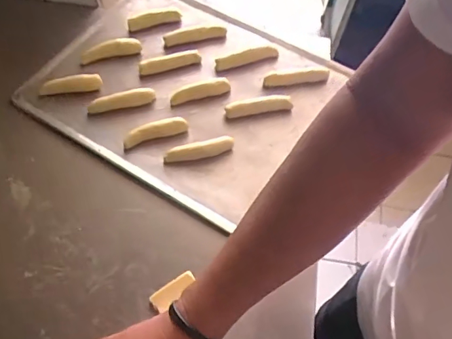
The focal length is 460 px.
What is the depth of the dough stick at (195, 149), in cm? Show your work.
Edge pixels: (163, 158), (233, 143)
Actual size ~ 9.5 cm
Size in the image = sqrt((233 - 163)**2 + (158 - 143)**2) = 72 px
Depth = focal length * actual size / size in the image = 460 * 9.5 / 72 = 60.7 cm
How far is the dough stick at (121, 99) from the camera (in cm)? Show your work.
Edge pixels: (87, 108), (155, 94)
Actual size ~ 10.0 cm
Size in the image = sqrt((155 - 87)**2 + (108 - 94)**2) = 69 px
Depth = focal length * actual size / size in the image = 460 * 10.0 / 69 = 66.7 cm
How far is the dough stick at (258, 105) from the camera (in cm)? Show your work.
Edge pixels: (224, 111), (291, 101)
Actual size ~ 9.5 cm
Size in the image = sqrt((291 - 224)**2 + (111 - 101)**2) = 68 px
Depth = focal length * actual size / size in the image = 460 * 9.5 / 68 = 64.3 cm
